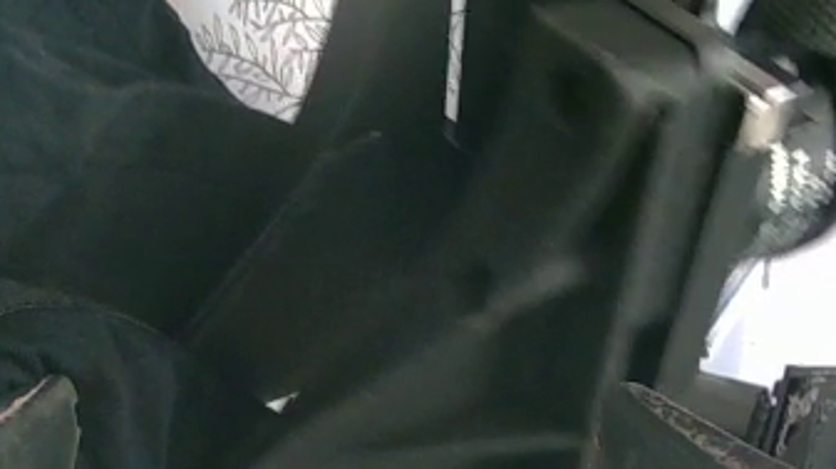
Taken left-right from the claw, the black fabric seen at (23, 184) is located 4.7 cm to the left.
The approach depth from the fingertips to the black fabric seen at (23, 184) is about 2.4 cm.
